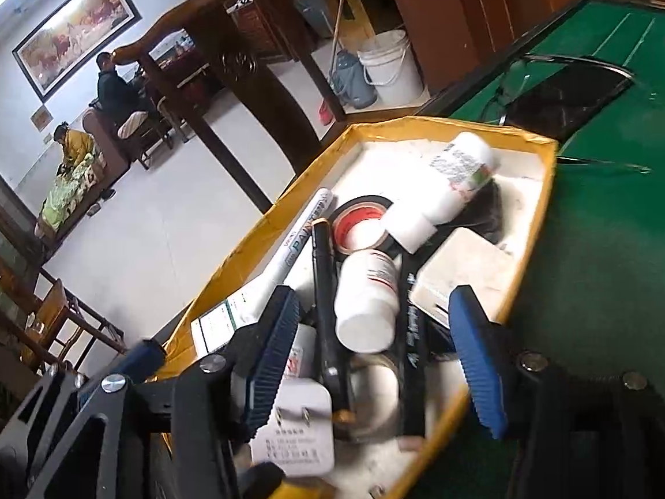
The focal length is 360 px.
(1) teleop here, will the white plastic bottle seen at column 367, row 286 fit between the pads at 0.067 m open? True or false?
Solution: true
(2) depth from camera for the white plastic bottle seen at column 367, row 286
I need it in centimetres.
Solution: around 18.8 cm
